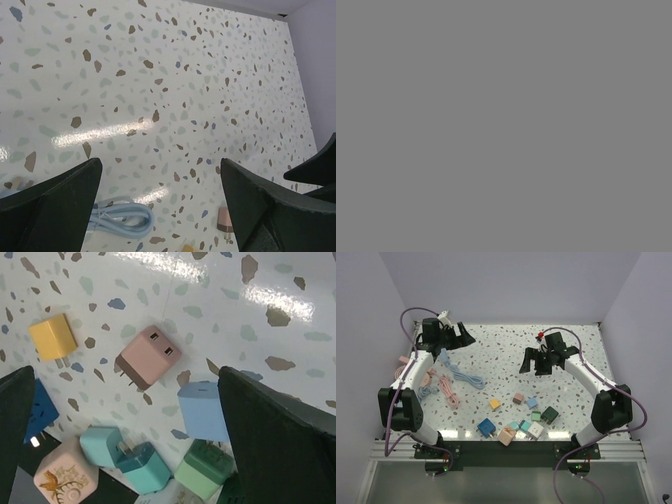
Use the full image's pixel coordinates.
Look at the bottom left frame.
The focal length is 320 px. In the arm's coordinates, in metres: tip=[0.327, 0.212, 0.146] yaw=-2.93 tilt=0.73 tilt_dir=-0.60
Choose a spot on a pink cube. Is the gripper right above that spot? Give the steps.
Pink cube: at (146, 357)
Going straight down, the gripper lands at: (214, 307)
Error right in the picture ≈ -0.047 m
Error up in the picture ≈ -0.046 m
Picture right, in the arm's axes = (cos(yaw), sin(yaw)) = (cos(-2.93), sin(-2.93)) = (-0.978, -0.210)
Picture up, in the arm's axes = (-sin(yaw), cos(yaw)) = (0.210, -0.978)
Move = error right * picture right + error up * picture up = -0.047 * (-0.978, -0.210) + (-0.046) * (0.210, -0.978) = (0.036, 0.055) m
Goal = tip + move = (0.327, 0.212) + (0.036, 0.055) = (0.363, 0.267) m
Length of the move = sqrt(0.036^2 + 0.055^2) = 0.066 m
Lined up (within 0.02 m)? 0.066 >= 0.02, so no
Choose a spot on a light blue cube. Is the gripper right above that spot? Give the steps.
Light blue cube: at (203, 411)
Going straight down, the gripper lands at: (214, 307)
Error right in the picture ≈ 0.007 m, after correcting for the viewing angle (in raw pixels, the point is left of the landing spot)
Error up in the picture ≈ -0.082 m
Picture right, in the arm's axes = (cos(yaw), sin(yaw)) = (cos(-2.93), sin(-2.93)) = (-0.978, -0.210)
Picture up, in the arm's axes = (-sin(yaw), cos(yaw)) = (0.210, -0.978)
Move = error right * picture right + error up * picture up = 0.007 * (-0.978, -0.210) + (-0.082) * (0.210, -0.978) = (-0.024, 0.079) m
Goal = tip + move = (0.327, 0.212) + (-0.024, 0.079) = (0.303, 0.291) m
Length of the move = sqrt((-0.024)^2 + 0.079^2) = 0.083 m
Lined up (within 0.02 m)? 0.083 >= 0.02, so no
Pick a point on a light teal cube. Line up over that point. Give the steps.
Light teal cube: at (100, 447)
Going straight down, the gripper lands at: (214, 307)
Error right in the picture ≈ -0.106 m
Error up in the picture ≈ -0.174 m
Picture right, in the arm's axes = (cos(yaw), sin(yaw)) = (cos(-2.93), sin(-2.93)) = (-0.978, -0.210)
Picture up, in the arm's axes = (-sin(yaw), cos(yaw)) = (0.210, -0.978)
Move = error right * picture right + error up * picture up = -0.106 * (-0.978, -0.210) + (-0.174) * (0.210, -0.978) = (0.067, 0.192) m
Goal = tip + move = (0.327, 0.212) + (0.067, 0.192) = (0.394, 0.404) m
Length of the move = sqrt(0.067^2 + 0.192^2) = 0.203 m
Lined up already (within 0.02 m)? 0.203 >= 0.02, so no
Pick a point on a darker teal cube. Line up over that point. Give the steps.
Darker teal cube: at (143, 467)
Going straight down, the gripper lands at: (214, 307)
Error right in the picture ≈ -0.052 m
Error up in the picture ≈ -0.176 m
Picture right, in the arm's axes = (cos(yaw), sin(yaw)) = (cos(-2.93), sin(-2.93)) = (-0.978, -0.210)
Picture up, in the arm's axes = (-sin(yaw), cos(yaw)) = (0.210, -0.978)
Move = error right * picture right + error up * picture up = -0.052 * (-0.978, -0.210) + (-0.176) * (0.210, -0.978) = (0.014, 0.183) m
Goal = tip + move = (0.327, 0.212) + (0.014, 0.183) = (0.341, 0.395) m
Length of the move = sqrt(0.014^2 + 0.183^2) = 0.184 m
Lined up already (within 0.02 m)? 0.184 >= 0.02, so no
